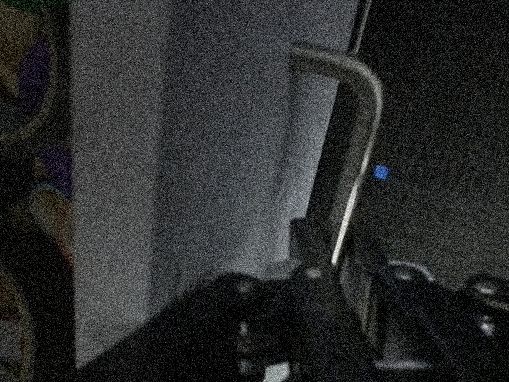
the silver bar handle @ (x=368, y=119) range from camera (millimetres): 136
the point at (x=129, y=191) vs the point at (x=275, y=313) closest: point at (x=129, y=191)
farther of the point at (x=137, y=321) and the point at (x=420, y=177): point at (x=420, y=177)
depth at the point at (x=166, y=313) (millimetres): 107
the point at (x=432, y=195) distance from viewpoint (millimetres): 919
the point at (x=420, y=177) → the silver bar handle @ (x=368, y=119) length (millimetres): 824
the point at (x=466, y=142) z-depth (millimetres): 864
